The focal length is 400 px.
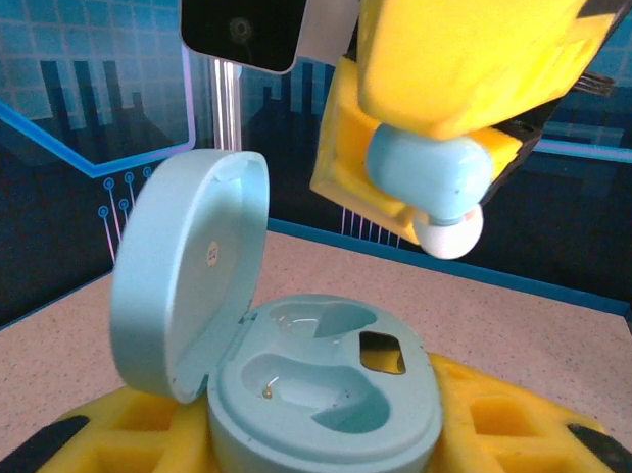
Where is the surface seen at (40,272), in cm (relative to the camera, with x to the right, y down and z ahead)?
(-37.0, 4.9, 53.2)

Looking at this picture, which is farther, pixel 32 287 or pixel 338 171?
pixel 32 287

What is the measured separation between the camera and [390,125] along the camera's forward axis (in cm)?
6.3

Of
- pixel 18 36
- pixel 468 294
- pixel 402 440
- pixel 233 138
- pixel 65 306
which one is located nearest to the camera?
pixel 402 440

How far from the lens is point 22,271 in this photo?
51.1cm

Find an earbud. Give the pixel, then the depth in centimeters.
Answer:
[427,178], 6.1 centimeters

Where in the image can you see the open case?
(320,398)

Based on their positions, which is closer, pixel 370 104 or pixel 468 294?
pixel 370 104

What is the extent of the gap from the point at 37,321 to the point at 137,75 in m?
0.37

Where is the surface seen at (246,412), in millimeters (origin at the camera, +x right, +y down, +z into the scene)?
(-10, 25, 57)

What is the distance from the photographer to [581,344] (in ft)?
1.59

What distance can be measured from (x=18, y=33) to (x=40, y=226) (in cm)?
23.1

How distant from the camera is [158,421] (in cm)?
6.8

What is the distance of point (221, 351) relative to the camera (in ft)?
0.25

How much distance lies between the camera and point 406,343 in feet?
0.27

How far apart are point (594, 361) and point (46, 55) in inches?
29.58

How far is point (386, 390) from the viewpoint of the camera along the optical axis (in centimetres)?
6.5

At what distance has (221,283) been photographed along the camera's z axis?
0.09 meters

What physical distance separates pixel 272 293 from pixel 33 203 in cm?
32.9
